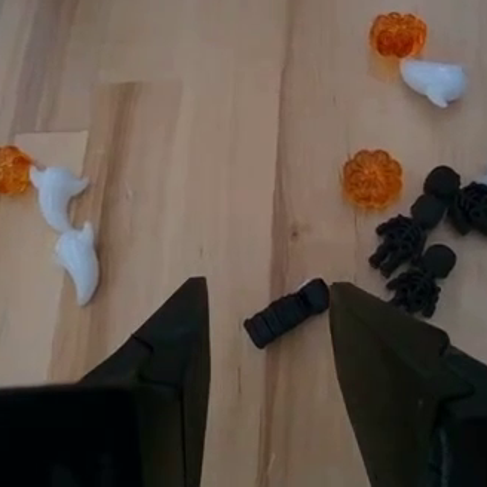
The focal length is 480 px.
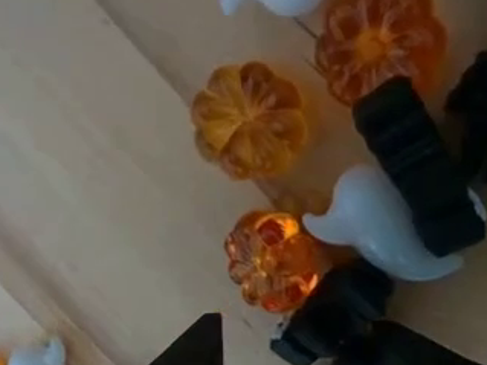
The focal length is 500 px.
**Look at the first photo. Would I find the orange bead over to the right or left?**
Right.

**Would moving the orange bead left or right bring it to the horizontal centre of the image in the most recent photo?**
Left.

